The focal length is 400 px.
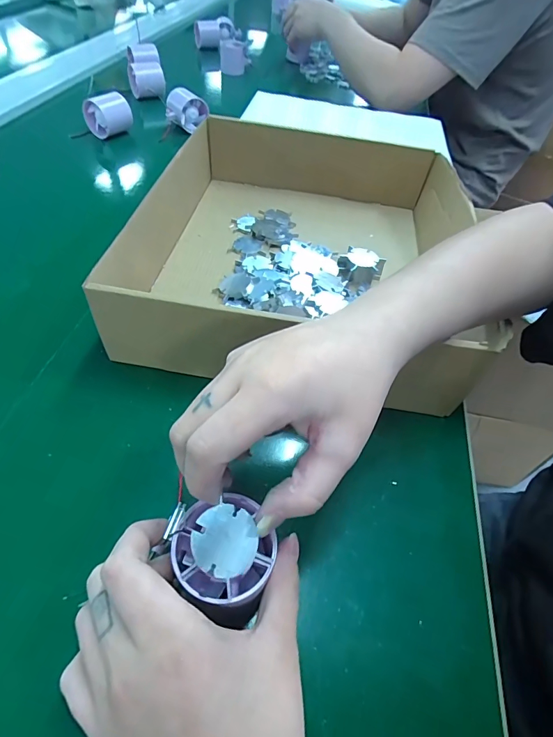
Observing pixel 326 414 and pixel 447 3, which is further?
pixel 447 3

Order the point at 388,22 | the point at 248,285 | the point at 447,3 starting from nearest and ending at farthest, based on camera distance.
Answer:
the point at 248,285
the point at 447,3
the point at 388,22

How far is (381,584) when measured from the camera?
24.7cm

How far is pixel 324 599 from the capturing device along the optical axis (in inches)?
9.39

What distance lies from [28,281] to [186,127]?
0.435 m

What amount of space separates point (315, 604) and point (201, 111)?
743 mm

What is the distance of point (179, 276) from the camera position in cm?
41.8

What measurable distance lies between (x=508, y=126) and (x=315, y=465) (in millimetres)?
997

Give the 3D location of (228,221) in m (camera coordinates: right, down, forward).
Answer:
(-0.058, -0.179, 0.488)

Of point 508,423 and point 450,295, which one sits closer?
point 450,295

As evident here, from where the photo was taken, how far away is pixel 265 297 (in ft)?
1.247

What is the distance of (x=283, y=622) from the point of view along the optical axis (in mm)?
195

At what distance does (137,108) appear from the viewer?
797mm

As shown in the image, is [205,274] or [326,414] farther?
[205,274]

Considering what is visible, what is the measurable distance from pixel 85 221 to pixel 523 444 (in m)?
1.056

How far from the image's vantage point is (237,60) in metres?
0.933

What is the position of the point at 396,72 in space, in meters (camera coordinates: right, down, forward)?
(0.241, -0.594, 0.801)

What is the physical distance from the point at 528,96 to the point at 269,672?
1.084m

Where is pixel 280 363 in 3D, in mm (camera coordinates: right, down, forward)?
(2, -2, 185)

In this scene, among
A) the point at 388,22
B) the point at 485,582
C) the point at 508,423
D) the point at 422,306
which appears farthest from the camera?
the point at 388,22

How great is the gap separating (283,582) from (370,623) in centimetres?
6.7

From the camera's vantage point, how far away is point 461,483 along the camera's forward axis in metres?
0.296

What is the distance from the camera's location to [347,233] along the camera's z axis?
50.8 centimetres
